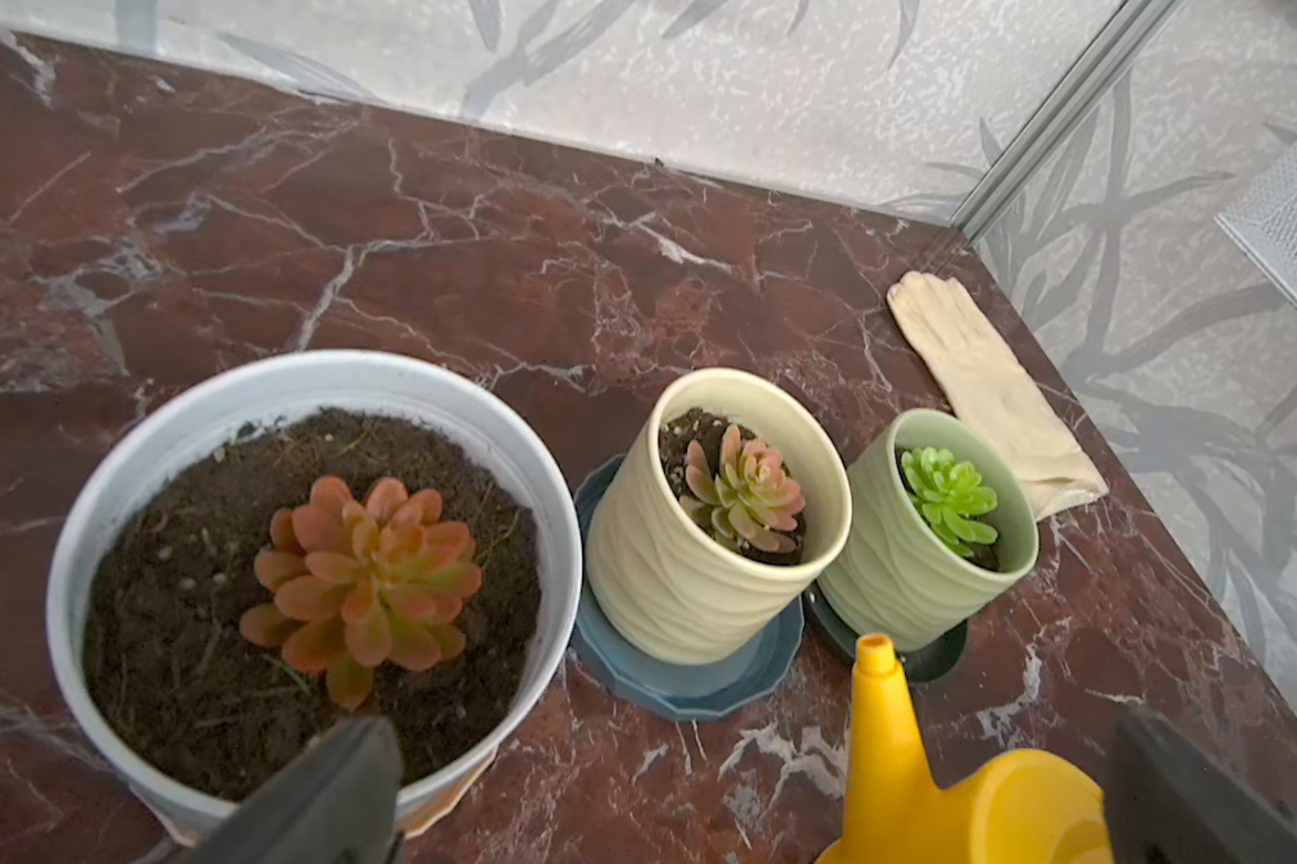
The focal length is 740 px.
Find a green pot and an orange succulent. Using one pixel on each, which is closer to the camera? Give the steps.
Green pot: at (907, 590), depth ≈ 38.8 cm
Orange succulent: at (369, 571), depth ≈ 21.5 cm
Compare the depths: 21.5 < 38.8
Closer: orange succulent
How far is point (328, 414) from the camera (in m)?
0.250
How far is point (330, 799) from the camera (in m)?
0.081
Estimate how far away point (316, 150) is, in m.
0.460
